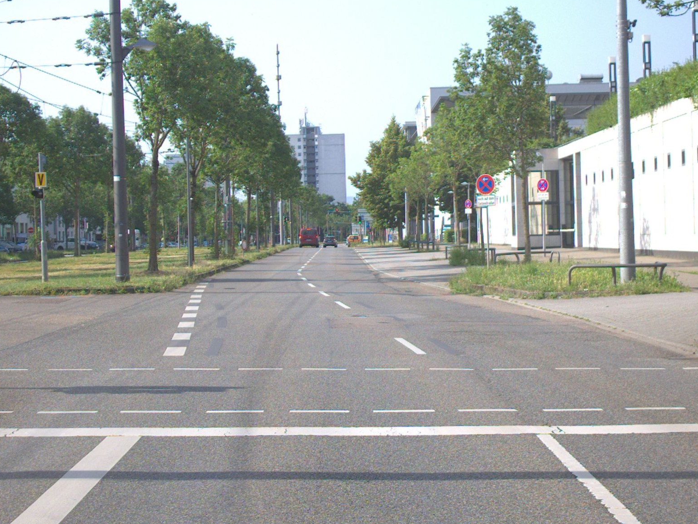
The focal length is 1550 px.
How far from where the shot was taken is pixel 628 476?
978 cm

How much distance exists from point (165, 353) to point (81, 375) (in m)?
3.17

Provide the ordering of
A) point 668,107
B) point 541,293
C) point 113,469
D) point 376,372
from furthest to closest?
1. point 668,107
2. point 541,293
3. point 376,372
4. point 113,469

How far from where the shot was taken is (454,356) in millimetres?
19577

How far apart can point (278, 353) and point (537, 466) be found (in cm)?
983

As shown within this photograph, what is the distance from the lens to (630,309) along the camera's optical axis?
96.6 ft

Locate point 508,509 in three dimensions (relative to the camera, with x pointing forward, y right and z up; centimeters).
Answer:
(858, 88, -136)

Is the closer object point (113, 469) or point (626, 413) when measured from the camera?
point (113, 469)

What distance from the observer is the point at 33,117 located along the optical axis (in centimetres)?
7487

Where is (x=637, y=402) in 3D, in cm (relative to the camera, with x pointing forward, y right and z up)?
(1408, 262, -126)

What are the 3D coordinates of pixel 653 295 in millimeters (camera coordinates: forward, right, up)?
(32554, 6393, -686)

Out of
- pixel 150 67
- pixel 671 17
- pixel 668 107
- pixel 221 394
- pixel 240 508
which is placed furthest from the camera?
pixel 668 107

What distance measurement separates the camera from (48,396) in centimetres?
1440

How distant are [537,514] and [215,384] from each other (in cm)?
753

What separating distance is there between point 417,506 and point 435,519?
0.30m

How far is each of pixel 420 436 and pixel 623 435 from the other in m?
1.54

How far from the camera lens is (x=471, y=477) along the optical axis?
9.74 m

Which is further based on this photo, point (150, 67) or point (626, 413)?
point (150, 67)

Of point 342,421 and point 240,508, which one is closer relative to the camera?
point 240,508

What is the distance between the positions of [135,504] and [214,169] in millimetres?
53855

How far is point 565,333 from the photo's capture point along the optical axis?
24.1 m

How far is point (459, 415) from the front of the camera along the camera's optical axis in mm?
12976

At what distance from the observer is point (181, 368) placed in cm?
1752
